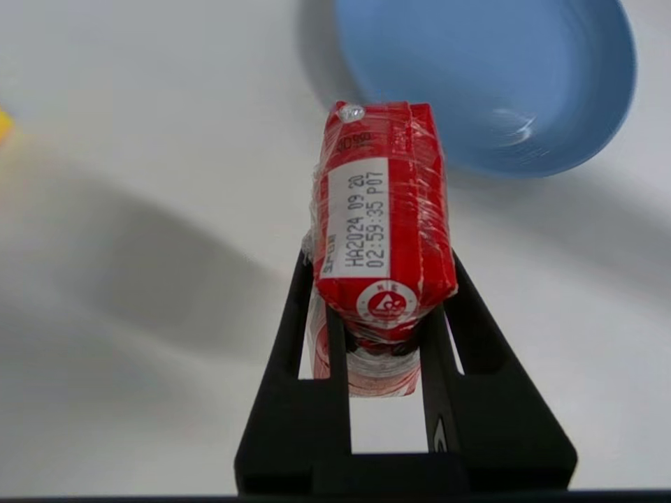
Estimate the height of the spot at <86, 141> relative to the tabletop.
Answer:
About 0.0 in.
